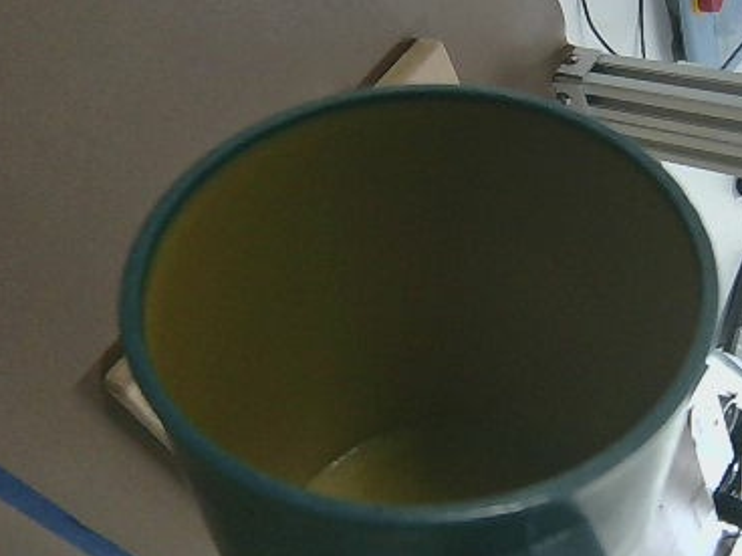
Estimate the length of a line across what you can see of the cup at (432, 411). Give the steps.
Actual size: about 6.0 cm
Endpoints: (156, 411), (682, 411)
Size in pixels = 682 - 156 = 526 px
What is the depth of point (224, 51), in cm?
40.9
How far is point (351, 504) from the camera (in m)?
0.094
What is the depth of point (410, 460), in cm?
18.6
